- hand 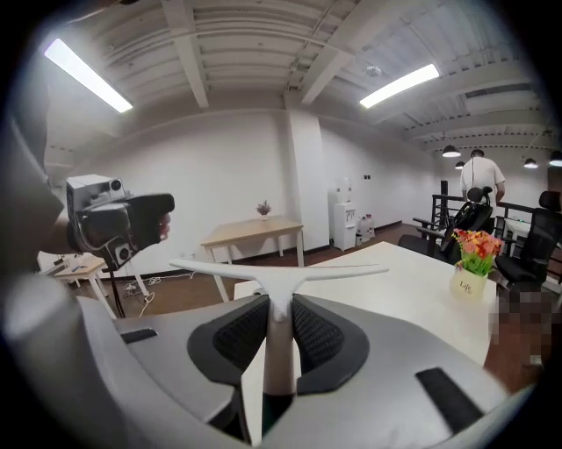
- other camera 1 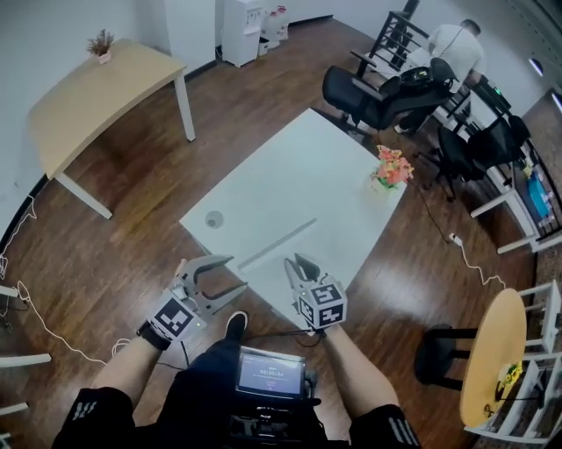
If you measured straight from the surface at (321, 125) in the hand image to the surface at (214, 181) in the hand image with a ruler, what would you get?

Around 217 cm, point to point.

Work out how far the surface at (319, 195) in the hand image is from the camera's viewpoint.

The camera is 221 cm from the surface at (319, 195) in the hand image.

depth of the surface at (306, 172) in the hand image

205 cm or so.

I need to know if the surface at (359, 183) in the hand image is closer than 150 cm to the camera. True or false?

False

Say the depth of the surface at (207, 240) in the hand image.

It's about 116 cm away.

